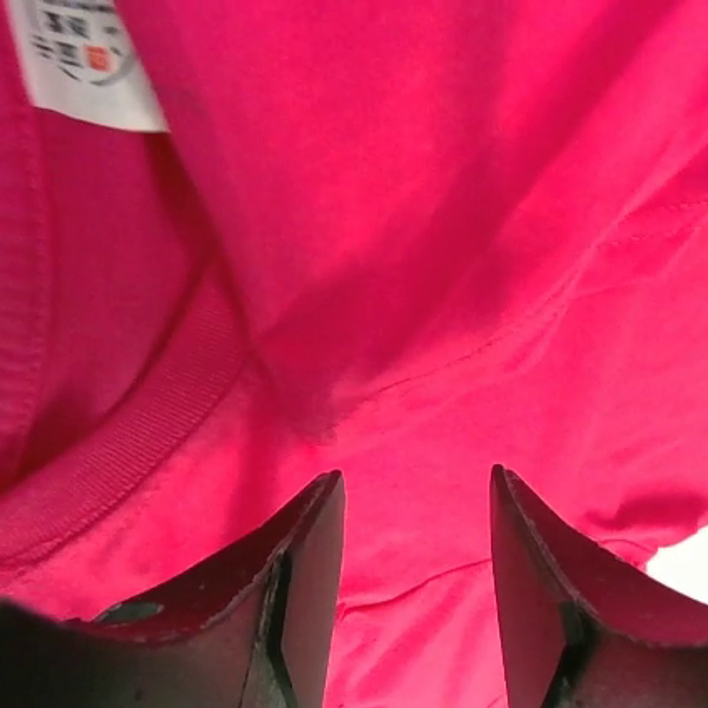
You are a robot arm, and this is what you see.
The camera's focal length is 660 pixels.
**How far does the TCP still need to travel forward to reach the level of the white label? Use a full sentence.**
The along-axis distance from the fingertips to the white label works out to 2 centimetres.

**For alignment with the white label, is a rightward move of the end effector required?**
no

**gap between jaw tips and the red cloth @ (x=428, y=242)? Use a full sentence.**
From the end effector fingertips to the red cloth it is 5 centimetres.

